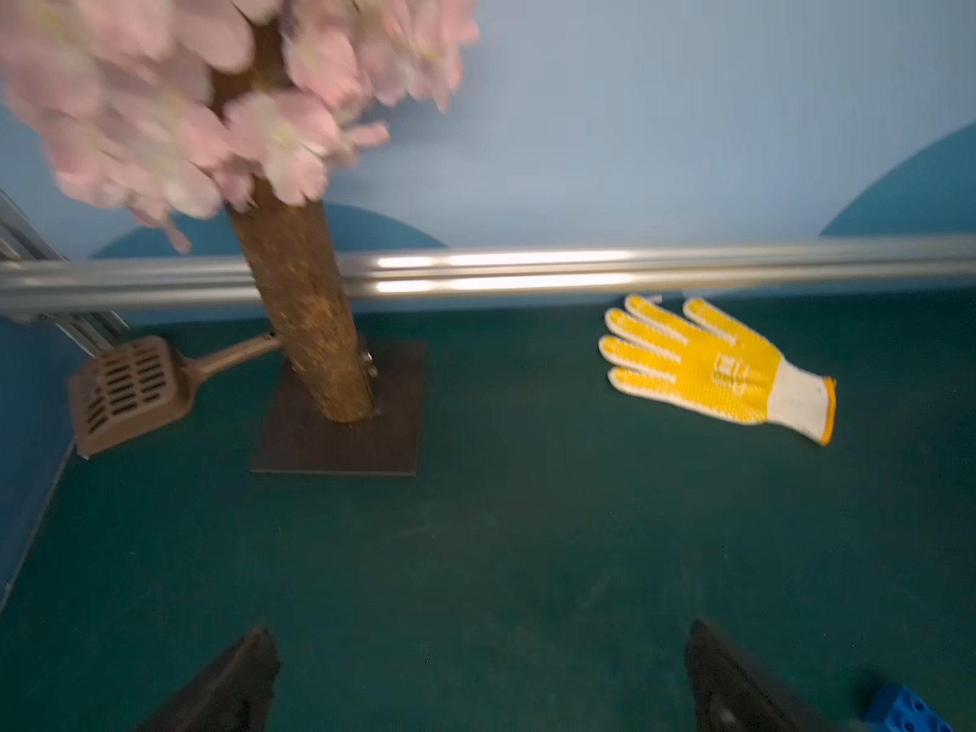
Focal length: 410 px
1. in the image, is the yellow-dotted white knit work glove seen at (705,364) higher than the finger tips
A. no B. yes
B
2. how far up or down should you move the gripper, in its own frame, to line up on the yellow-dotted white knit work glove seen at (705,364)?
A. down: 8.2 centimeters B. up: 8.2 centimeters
A
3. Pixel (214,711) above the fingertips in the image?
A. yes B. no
B
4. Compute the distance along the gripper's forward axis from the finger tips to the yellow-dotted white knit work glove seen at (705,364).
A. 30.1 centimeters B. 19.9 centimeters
A
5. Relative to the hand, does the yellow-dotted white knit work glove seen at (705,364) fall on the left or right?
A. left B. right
B
